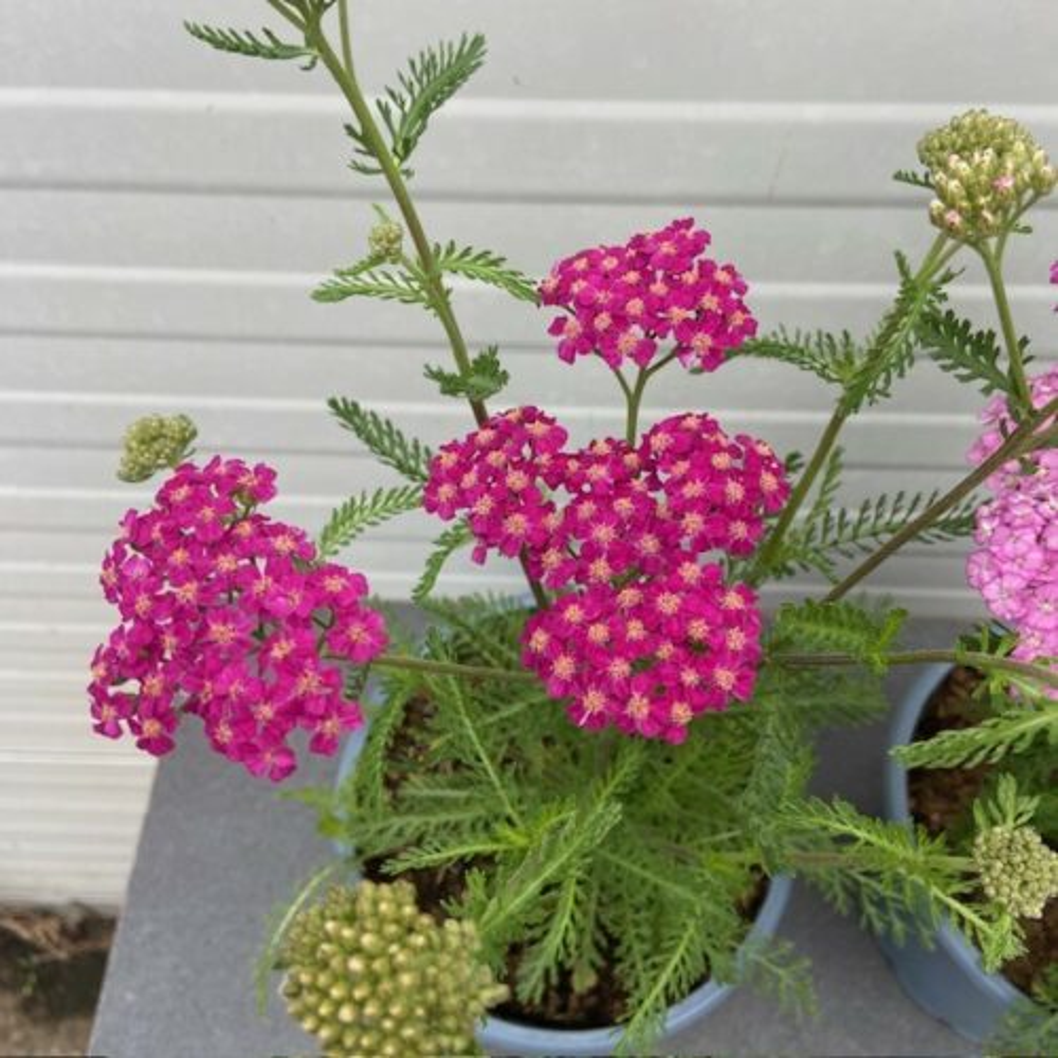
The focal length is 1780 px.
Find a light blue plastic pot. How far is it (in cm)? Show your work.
Pixel: (949, 953)
Edges: (915, 682), (965, 1037)
Apparent size = √((965 − 915)² + (1037 − 682)²) = 359 px
Real size ≈ 11.9 cm
Distance = focal length × real size / apparent size = 1780 × 11.9 / 359 = 59.0 cm
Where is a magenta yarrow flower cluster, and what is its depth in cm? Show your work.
Pixel: (623, 557)
Edges: (496, 417), (745, 697)
Apparent size = √((745 − 496)² + (697 − 417)²) = 375 px
Real size ≈ 9.7 cm
Distance = focal length × real size / apparent size = 1780 × 9.7 / 375 = 46.0 cm
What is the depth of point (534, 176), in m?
0.54
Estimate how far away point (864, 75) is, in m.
0.51
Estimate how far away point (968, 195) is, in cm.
42.2
